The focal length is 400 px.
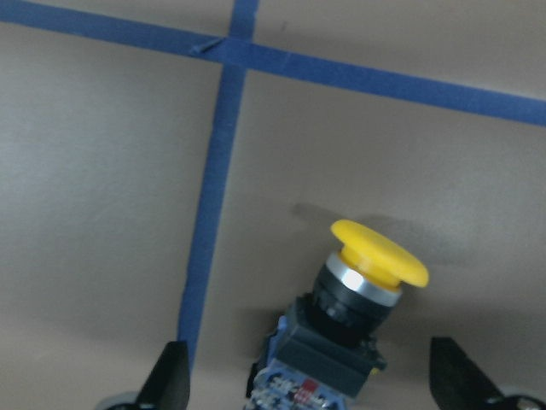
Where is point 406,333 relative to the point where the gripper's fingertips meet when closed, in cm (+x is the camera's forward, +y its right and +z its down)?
(0.9, 4.4, -0.3)

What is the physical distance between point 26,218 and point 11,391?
81mm

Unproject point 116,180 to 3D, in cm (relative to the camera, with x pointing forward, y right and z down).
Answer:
(16.8, -6.7, -1.1)

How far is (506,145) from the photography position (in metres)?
0.160

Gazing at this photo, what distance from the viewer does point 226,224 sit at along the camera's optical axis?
0.551 feet

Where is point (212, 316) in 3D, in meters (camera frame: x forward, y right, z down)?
(0.172, -0.028, 0.048)

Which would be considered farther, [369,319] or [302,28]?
[302,28]

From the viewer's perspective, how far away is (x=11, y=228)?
6.76 inches

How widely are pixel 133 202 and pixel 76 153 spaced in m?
0.032

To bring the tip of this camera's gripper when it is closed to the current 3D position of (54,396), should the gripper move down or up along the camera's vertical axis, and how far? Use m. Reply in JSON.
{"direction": "down", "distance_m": 0.029}

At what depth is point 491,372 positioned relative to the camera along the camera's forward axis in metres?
0.169

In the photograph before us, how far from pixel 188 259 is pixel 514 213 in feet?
0.450

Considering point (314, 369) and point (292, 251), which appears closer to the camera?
point (314, 369)

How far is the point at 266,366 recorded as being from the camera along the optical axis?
146mm

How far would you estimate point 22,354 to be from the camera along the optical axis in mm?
177

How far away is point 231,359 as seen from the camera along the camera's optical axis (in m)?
0.174

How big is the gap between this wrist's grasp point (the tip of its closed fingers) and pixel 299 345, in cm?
2.2

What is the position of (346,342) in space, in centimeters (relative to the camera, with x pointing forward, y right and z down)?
(14.2, 2.6, 4.8)

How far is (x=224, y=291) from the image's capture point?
171 mm

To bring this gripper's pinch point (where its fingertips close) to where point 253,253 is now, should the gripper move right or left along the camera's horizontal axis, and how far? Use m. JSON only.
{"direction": "left", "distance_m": 0.022}

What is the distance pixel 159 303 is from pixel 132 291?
1.3 centimetres

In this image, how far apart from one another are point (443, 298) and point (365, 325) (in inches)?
1.88

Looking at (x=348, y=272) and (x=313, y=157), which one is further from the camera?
(x=313, y=157)

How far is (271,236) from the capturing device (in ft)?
0.550

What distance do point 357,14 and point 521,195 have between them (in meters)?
0.099
